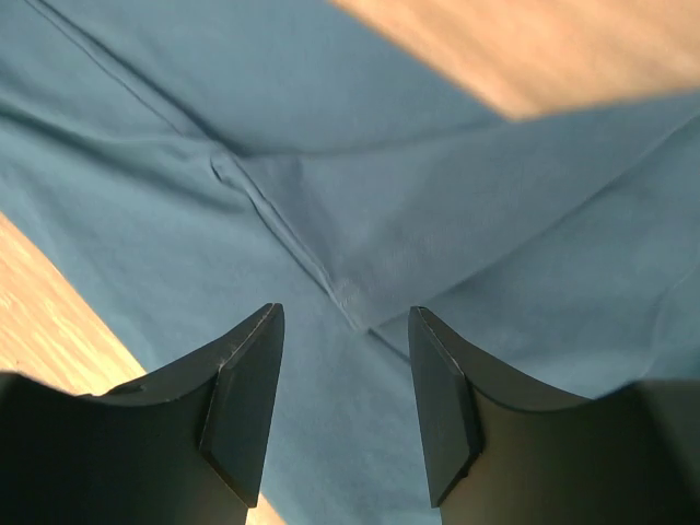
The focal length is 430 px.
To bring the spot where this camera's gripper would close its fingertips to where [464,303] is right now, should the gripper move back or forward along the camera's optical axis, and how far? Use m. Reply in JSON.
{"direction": "forward", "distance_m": 0.051}

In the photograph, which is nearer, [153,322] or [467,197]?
[467,197]

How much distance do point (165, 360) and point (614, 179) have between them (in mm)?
249

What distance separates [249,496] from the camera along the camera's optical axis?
0.338 ft

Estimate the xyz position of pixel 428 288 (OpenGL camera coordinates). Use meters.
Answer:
(0.036, -0.012, -0.204)

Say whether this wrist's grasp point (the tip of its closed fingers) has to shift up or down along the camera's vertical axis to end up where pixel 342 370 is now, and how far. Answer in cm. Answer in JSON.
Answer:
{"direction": "down", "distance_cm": 3.8}

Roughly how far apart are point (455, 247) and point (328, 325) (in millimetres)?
75

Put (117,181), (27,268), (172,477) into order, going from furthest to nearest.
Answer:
1. (27,268)
2. (117,181)
3. (172,477)

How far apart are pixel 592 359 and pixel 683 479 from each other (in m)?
0.18

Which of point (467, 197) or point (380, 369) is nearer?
point (467, 197)

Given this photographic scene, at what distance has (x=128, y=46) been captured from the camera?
23.5cm

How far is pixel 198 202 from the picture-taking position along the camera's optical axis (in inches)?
9.20

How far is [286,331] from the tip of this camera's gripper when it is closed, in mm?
86

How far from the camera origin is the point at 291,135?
0.699ft

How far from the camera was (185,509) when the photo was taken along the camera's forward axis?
7.1cm

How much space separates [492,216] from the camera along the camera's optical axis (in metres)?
0.19

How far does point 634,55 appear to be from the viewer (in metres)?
0.17

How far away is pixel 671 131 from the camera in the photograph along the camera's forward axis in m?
0.17

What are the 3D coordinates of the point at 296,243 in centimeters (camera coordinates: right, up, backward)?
(-2.8, 1.0, -22.0)

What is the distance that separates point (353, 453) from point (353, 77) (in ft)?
0.62

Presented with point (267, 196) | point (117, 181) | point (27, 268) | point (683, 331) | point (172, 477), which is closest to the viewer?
point (172, 477)

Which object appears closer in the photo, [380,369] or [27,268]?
[380,369]

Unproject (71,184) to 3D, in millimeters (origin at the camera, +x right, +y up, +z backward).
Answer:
(-170, 47, -258)

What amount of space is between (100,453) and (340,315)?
6.75 inches

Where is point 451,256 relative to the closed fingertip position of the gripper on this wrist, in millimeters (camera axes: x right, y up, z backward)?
(49, 21, -50)

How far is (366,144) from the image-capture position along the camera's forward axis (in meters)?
0.20

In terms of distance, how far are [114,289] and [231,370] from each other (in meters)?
0.21
